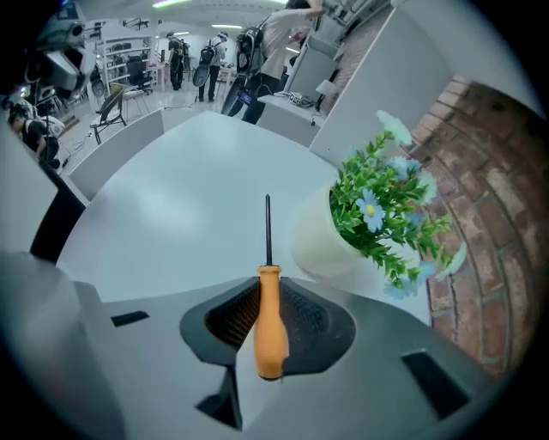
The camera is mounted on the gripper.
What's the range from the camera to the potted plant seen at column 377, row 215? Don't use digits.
ninety-nine millimetres

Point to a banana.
no banana in view

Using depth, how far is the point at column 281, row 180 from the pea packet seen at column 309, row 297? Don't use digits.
no pea packet visible

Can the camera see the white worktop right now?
yes

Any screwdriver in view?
yes

